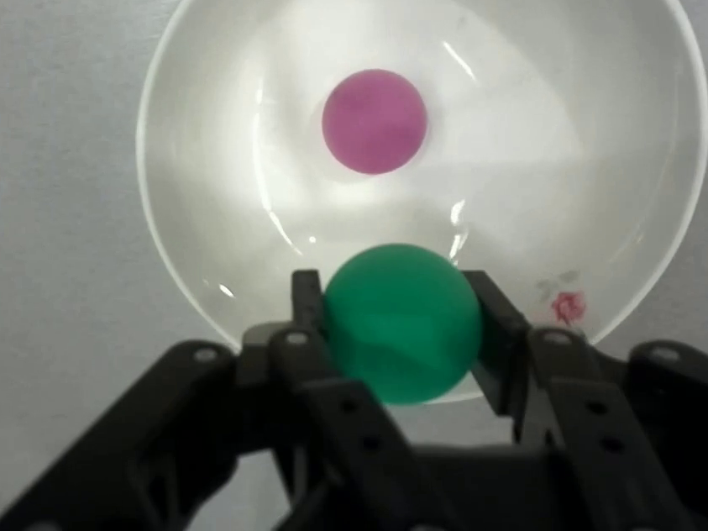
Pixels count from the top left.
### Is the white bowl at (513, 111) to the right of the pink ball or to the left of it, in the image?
Right.

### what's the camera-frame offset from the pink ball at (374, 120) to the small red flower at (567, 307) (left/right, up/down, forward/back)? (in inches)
Right 2.7 inches; down 2.7 inches; back 0.2 inches.

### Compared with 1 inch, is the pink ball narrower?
Nope.

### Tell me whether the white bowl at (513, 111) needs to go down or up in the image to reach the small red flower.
Down.

